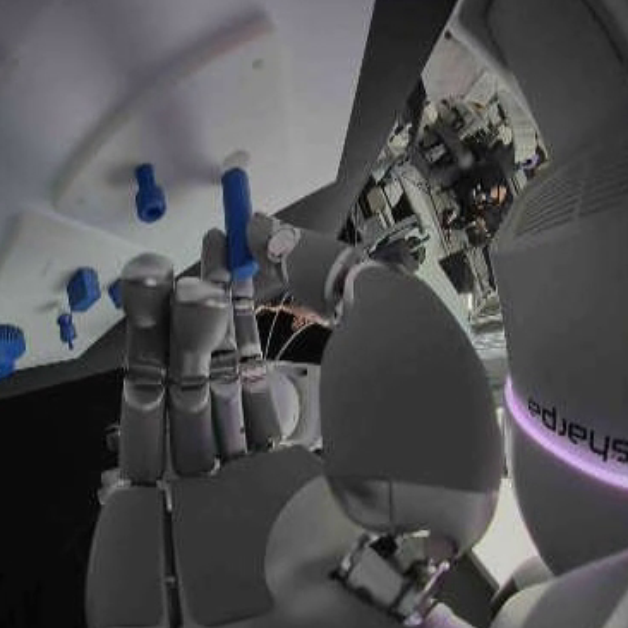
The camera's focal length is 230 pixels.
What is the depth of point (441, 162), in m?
1.71
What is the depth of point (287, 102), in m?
0.10
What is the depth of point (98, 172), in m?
0.07
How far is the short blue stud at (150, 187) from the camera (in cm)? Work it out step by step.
Actual size ≈ 2.3 cm
Edge pixels: (150, 163), (150, 223)
Size in the image = 223 − 163 = 60 px
Depth = focal length × actual size / size in the image = 230 × 2.3 / 60 = 8.8 cm
